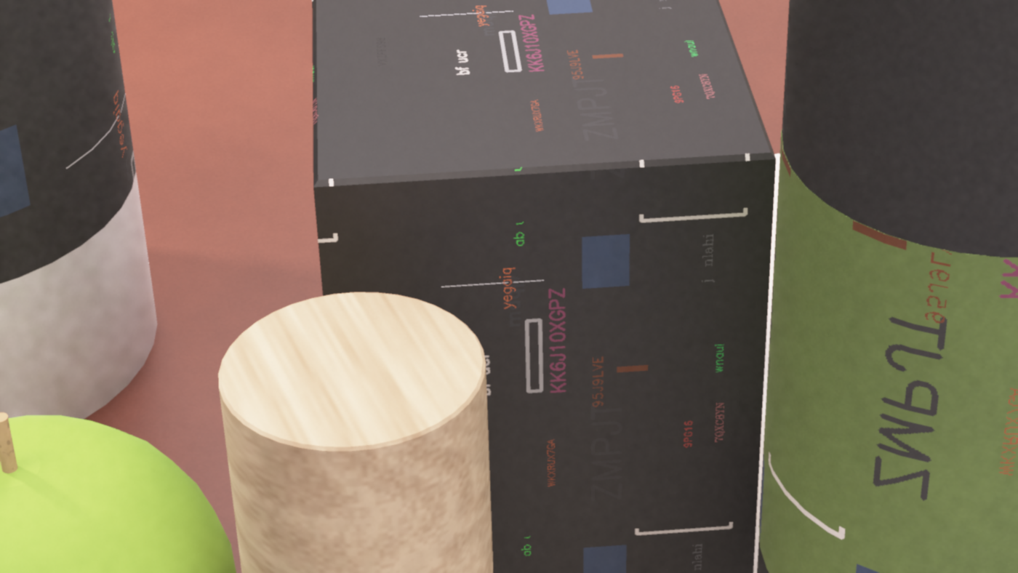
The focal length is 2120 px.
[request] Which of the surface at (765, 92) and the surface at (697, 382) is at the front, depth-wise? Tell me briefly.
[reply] The surface at (697, 382).
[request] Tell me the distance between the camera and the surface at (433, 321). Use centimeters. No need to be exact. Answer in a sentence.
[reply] The camera is 32 centimeters from the surface at (433, 321).
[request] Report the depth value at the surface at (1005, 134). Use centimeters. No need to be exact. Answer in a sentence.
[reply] It's 27 centimeters away.
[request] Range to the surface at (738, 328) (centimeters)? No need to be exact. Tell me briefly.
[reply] 36 centimeters, roughly.
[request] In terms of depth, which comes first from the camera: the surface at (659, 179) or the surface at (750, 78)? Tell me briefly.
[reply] Going with the surface at (659, 179).
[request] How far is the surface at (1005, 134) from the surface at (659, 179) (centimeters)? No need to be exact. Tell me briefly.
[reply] ~8 centimeters
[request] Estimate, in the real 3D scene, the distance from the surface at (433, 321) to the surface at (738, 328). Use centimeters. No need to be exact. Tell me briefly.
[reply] Somewhere around 6 centimeters.
